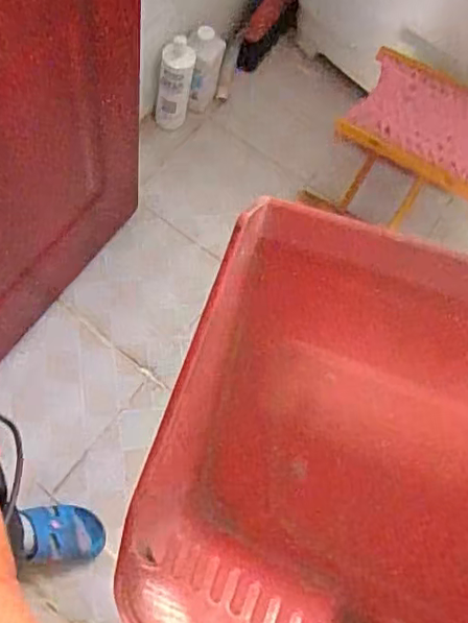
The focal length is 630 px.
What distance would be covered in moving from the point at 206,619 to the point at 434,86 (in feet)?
3.91

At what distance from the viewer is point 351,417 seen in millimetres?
389

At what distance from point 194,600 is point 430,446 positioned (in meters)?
0.15

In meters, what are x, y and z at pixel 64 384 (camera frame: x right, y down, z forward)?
(-0.356, 0.150, 1.301)

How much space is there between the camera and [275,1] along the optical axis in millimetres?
1405

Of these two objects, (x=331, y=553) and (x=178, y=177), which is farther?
(x=178, y=177)

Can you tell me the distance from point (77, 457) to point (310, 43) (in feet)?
3.71

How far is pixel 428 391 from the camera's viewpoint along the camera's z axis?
374 mm

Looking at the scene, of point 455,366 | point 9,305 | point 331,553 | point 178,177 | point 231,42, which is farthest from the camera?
point 178,177

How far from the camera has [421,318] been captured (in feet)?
1.23

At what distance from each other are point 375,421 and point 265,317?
0.09 metres

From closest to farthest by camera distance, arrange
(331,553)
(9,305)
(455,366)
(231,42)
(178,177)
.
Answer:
(455,366) < (331,553) < (9,305) < (231,42) < (178,177)

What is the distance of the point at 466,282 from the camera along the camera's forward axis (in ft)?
1.18

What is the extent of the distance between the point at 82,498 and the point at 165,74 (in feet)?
2.96

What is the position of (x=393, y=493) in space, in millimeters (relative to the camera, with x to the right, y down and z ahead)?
(91, 104, 388)

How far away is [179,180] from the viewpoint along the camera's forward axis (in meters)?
1.64

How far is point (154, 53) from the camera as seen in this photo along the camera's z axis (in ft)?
4.30

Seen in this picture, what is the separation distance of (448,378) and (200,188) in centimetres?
136.8

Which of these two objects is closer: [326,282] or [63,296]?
[326,282]

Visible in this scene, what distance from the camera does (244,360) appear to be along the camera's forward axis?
1.318ft

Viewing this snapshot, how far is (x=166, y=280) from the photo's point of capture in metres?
1.37

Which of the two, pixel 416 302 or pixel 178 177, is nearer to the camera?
pixel 416 302

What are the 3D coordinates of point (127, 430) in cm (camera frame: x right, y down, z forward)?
(-21.6, 23.5, 127.0)
